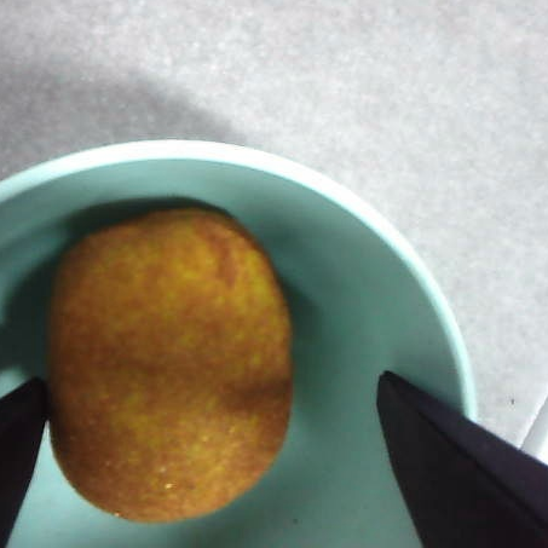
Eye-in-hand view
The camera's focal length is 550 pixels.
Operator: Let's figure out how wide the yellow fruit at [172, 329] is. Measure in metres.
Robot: 0.052 metres
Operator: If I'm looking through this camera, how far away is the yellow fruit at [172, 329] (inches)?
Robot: 4.2 inches
